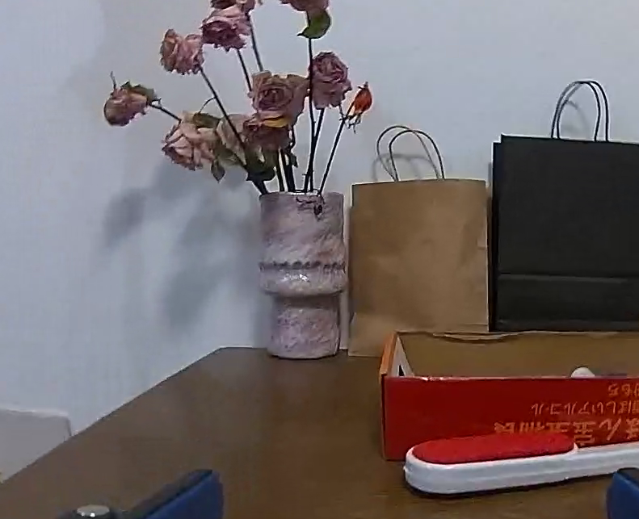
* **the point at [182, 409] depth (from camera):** 62.3 centimeters
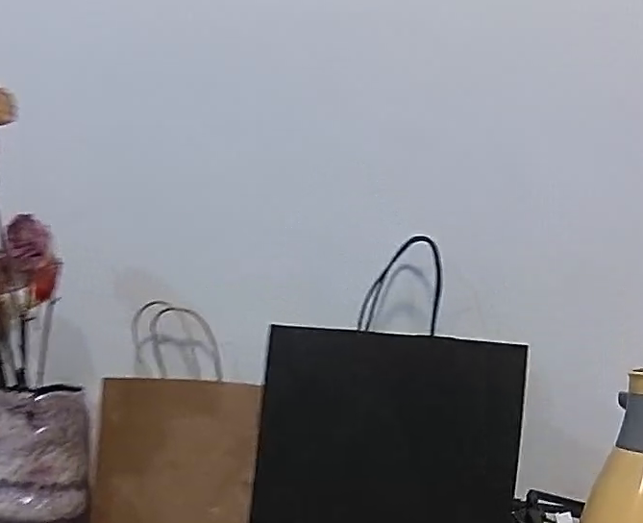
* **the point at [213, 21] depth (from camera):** 86.6 centimeters
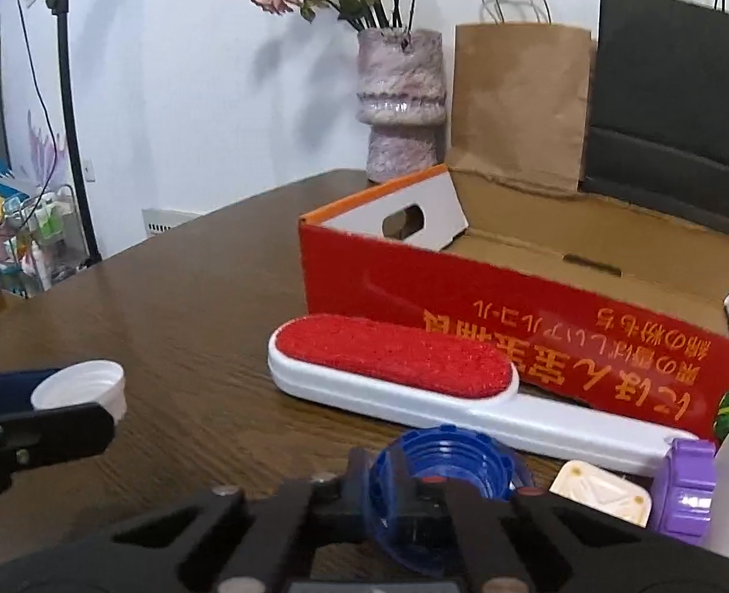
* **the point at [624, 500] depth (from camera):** 12.8 centimeters
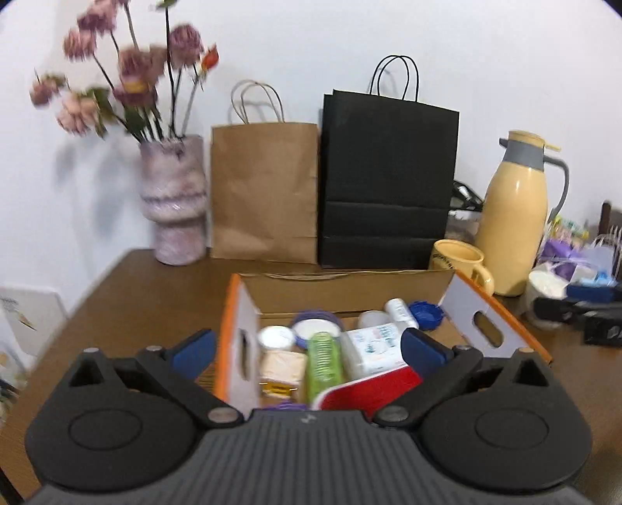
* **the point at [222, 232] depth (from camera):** 55.6 centimeters
